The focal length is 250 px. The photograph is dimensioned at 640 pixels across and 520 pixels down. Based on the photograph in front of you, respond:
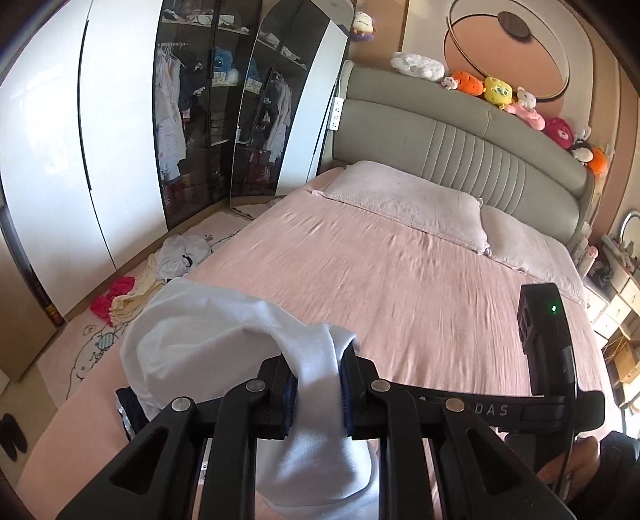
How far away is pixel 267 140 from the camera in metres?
1.63

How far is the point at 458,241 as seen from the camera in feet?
2.55

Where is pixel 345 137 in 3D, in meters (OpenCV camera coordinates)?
(0.151, -0.709, 1.161)

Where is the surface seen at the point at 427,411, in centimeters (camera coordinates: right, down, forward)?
(3.7, 4.6, 6.7)

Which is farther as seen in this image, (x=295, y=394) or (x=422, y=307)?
(x=422, y=307)

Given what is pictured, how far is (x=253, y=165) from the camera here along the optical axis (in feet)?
5.46

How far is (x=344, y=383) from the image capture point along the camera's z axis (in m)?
0.09

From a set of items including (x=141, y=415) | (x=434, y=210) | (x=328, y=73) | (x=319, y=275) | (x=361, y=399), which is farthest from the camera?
(x=328, y=73)

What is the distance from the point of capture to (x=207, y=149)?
1.26 m

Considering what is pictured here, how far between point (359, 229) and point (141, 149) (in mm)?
1087

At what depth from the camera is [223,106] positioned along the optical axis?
1180 millimetres

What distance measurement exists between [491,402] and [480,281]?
64.8cm

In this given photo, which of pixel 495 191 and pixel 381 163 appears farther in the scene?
pixel 381 163

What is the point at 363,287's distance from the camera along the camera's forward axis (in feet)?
1.77

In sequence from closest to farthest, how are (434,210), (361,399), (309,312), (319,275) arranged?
(361,399)
(309,312)
(319,275)
(434,210)

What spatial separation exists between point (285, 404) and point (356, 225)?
70.8 cm

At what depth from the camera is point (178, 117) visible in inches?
37.66

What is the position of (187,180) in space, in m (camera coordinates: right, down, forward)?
(-0.763, -0.536, 1.233)

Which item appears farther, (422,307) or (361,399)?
(422,307)

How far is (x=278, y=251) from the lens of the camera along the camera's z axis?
58.8 cm

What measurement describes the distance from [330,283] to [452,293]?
1.059 ft

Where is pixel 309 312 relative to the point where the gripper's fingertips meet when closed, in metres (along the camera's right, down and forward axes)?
(-0.014, 0.042, 0.334)

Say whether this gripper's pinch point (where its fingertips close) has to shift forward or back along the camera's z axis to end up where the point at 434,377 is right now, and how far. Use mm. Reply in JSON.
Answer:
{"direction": "forward", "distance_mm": 247}

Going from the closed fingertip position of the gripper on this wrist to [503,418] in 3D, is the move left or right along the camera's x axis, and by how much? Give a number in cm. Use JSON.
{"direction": "right", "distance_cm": 11.7}

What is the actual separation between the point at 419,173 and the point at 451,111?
0.38 meters

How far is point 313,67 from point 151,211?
149.1cm

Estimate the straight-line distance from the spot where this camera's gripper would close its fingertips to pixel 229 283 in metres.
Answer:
0.40
